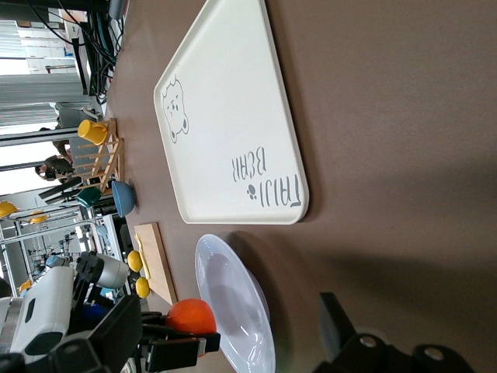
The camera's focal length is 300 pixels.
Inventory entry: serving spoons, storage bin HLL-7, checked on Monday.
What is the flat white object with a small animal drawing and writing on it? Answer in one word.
Tray
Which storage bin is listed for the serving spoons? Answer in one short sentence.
The serving spoons are listed in storage bin HLL-7.
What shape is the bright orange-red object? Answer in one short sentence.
It is round, like a ball.
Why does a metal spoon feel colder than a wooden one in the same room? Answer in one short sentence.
Metal conducts heat away from your hand faster than wood does.
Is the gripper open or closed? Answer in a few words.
It is open.
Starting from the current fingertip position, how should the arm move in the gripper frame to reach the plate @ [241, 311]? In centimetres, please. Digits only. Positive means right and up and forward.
+0.1, -15.6, +26.5
